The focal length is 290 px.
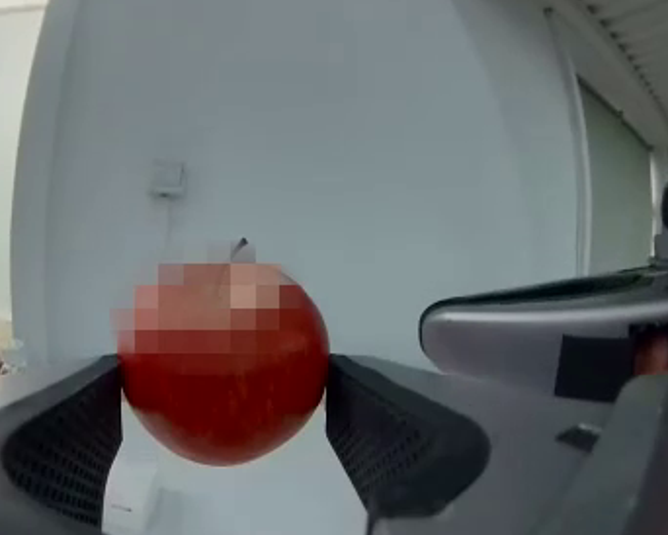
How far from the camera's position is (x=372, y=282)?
82.8 centimetres

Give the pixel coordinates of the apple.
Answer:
(225, 362)

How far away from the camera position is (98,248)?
0.504 metres

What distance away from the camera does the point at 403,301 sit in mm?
883

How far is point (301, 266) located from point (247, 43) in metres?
0.581

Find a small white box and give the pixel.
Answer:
(129,504)

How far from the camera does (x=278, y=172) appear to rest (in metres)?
0.672

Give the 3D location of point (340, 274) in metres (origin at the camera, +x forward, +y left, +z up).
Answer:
(0.782, -0.018, -0.017)

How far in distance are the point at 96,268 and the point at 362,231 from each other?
26.06 inches

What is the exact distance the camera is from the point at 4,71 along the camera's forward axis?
44.3 centimetres

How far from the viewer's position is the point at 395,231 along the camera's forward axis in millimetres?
847

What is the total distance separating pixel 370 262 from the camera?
0.818 m

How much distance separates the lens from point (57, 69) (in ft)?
1.207

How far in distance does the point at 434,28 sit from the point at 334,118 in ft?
1.897

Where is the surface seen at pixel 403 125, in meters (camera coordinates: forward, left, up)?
(0.828, -0.219, 0.396)

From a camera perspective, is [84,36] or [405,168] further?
[405,168]

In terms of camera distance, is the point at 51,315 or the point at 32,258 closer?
the point at 32,258

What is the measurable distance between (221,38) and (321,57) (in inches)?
10.69
